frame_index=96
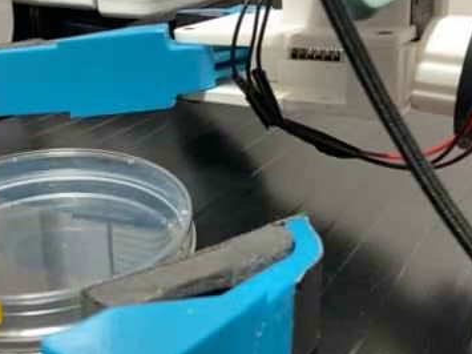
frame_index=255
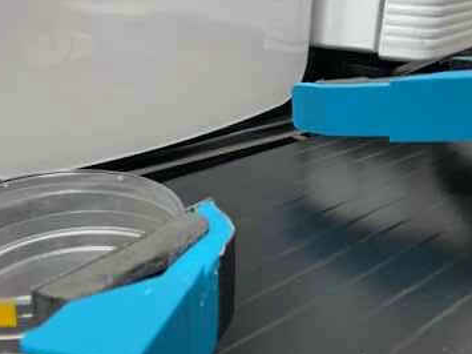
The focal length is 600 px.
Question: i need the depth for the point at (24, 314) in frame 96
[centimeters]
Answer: 15.5

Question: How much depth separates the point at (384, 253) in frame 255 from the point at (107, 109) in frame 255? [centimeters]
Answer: 5.2

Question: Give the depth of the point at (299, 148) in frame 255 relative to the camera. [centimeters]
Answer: 38.5

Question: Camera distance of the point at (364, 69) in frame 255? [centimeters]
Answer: 47.1

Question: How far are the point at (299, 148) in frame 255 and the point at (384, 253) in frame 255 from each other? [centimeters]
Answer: 13.5

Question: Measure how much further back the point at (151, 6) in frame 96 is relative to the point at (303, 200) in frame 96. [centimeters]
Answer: 12.6

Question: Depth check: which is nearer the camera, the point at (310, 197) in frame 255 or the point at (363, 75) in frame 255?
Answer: point at (310, 197) in frame 255

